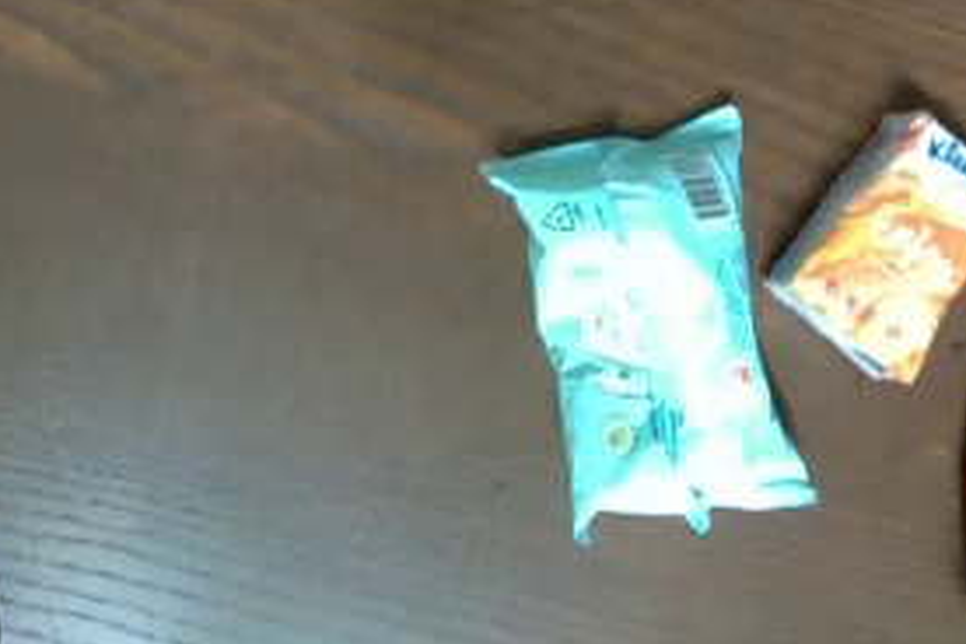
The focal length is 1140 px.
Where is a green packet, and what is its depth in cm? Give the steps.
Position in the image: (631, 204)
Edges: (611, 141), (705, 528)
Span in pixels = √((705 - 611)² + (528 - 141)²) = 398 px
True span ≈ 12.4 cm
Depth = focal length × true span / span in pixels = 1140 × 12.4 / 398 = 35.5 cm
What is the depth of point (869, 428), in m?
0.382
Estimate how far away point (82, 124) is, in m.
0.343
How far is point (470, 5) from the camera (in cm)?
36.5
